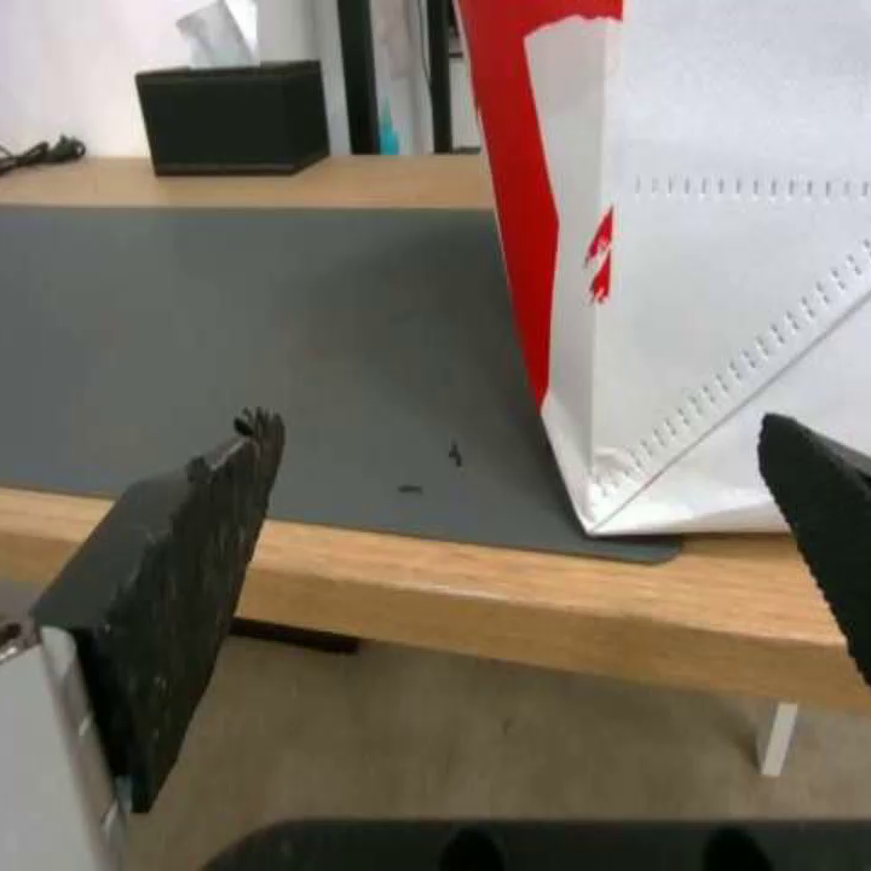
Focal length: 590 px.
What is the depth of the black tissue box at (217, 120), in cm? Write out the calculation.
Real size ≈ 22.7 cm
Edges: (145, 125), (324, 115)
Apparent size = √((324 − 145)² + (125 − 115)²) = 179 px
Depth = focal length × real size / apparent size = 590 × 22.7 / 179 = 74.8 cm
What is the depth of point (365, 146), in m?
1.00
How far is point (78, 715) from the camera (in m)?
0.07
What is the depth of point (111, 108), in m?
0.90
